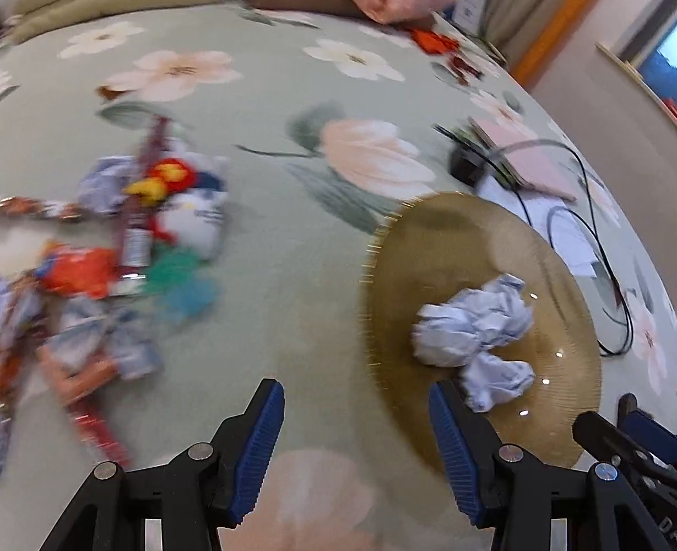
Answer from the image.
line length the surface at (356, 414) to the paper balls seen at (473, 333) - 112 mm
direct distance the surface at (309, 105)–the surface at (518, 529) - 478 mm
estimated depth of the surface at (309, 105) - 423 mm
the paper balls seen at (473, 333) depth estimate - 255 mm
the surface at (356, 414) rearward offset from the surface at (518, 529) - 191 mm
